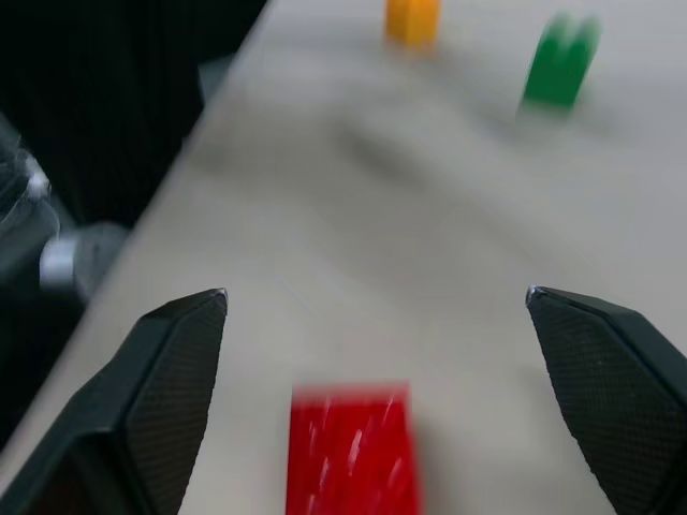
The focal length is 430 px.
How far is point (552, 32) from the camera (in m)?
0.237
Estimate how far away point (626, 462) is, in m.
0.068
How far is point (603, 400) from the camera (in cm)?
7.3
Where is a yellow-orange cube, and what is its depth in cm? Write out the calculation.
Location: (413, 20)
Opposite edges: (384, 25), (437, 25)
Apparent size = 437 - 384 = 53 px
True size ≈ 4.0 cm
Depth = focal length · true size / apparent size = 430 · 4.0 / 53 = 32.5 cm
